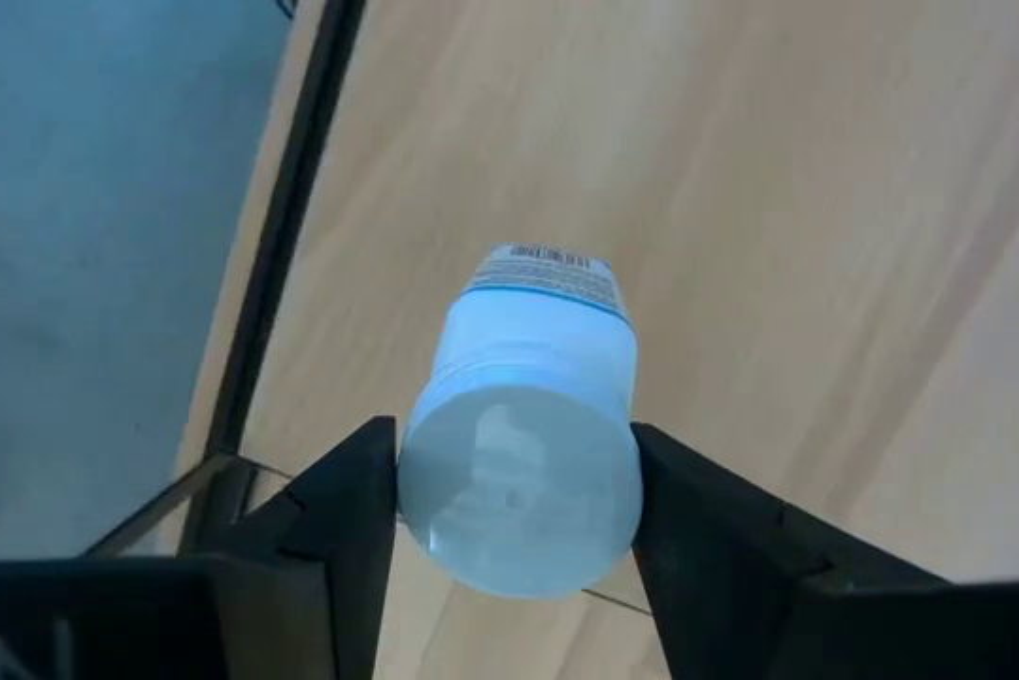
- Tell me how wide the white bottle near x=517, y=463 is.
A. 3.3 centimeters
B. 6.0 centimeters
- A. 3.3 centimeters
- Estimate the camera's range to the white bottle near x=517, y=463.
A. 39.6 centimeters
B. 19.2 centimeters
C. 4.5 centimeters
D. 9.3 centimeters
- D. 9.3 centimeters
